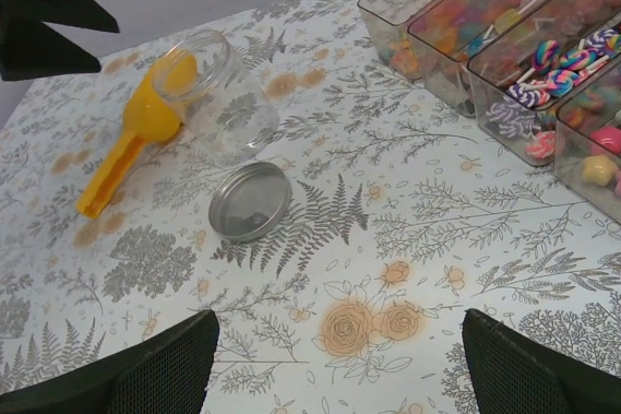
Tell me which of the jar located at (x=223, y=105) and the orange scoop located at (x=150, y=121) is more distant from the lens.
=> The orange scoop.
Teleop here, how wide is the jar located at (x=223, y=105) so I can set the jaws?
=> 8.3 centimetres.
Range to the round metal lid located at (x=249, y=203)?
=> 41.9 centimetres.
